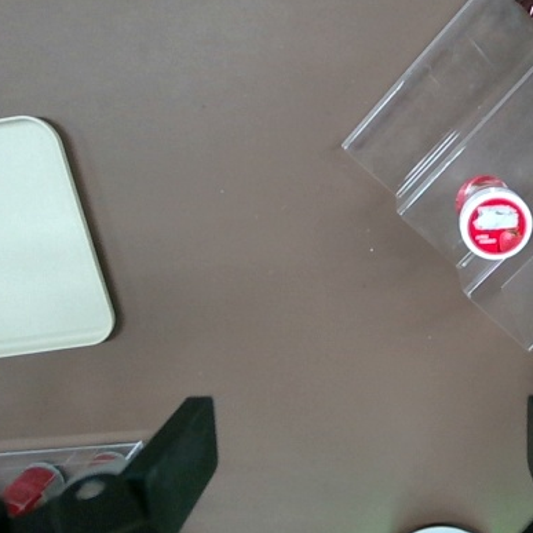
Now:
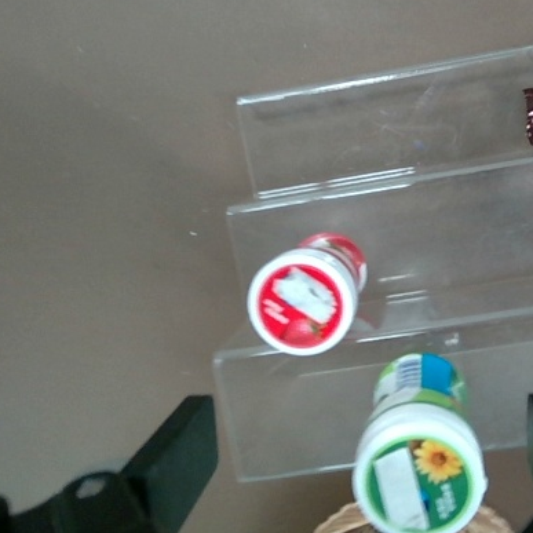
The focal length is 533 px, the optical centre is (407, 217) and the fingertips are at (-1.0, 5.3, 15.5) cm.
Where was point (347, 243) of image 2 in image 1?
[484, 177]
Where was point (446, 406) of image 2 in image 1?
out of view
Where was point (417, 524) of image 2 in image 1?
out of view
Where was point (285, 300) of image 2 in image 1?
[487, 229]
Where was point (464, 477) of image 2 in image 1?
out of view
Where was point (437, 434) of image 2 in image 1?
out of view
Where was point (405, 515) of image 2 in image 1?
out of view
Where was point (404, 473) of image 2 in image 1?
out of view
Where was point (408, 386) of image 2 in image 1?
out of view
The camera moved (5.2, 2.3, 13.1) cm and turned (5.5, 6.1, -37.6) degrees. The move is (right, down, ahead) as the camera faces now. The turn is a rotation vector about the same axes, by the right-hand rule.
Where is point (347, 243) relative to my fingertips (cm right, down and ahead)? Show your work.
Same point in image 1: (484, 177)
Lens distortion: small
Without the rotation = (484, 177) rotated by (-5.5, -6.1, 37.6) degrees = (423, 262)
Shift in x = 423 − 347 = 76 px
Pixels from centre = 423 − 407 = 16 px
Depth = (focal length × move right − pixels from centre × move ahead) / shift = (533 × 5.2 − 16 × 13.1) / 76 = (2771.6 − 209.6) / 76 = 2562 / 76 = 33.7 cm
Right of the camera = (x − centre x) × depth / focal length = (347 − 407) × 33.7 / 533 = -3.8 cm
Down from the camera = (y − centre y) × depth / focal length = (243 − 217) × 33.7 / 533 = 1.6 cm
From the fingertips = (right, down, depth) − fingertips = (-3.8, 1.6, 33.7) − (-1.0, 5.3, 15.5) = (-2.8, -3.7, 18.2) cm
Between the fingers? no
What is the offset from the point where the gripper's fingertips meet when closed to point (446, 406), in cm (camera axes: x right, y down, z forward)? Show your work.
Same point in image 1: out of view, so can't triangulate
Depth ≈ 23.6 cm
Right of the camera ≈ 1.8 cm
Down from the camera ≈ 8.5 cm
From the fingertips = (right, down, depth) − fingertips = (1.8, 8.5, 23.6) − (-1.0, 5.3, 15.5) = (2.8, 3.2, 8.1) cm
Between the fingers? no
